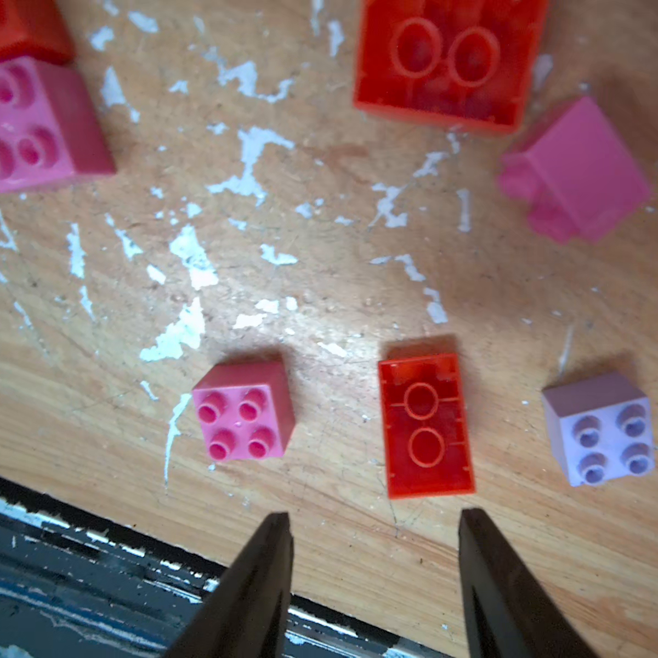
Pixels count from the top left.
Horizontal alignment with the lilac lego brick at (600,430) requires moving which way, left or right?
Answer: Right.
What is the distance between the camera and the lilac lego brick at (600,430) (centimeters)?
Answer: It's about 13.8 centimetres away.
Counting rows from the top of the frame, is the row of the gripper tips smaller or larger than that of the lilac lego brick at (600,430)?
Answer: The row number is larger for the gripper tips.
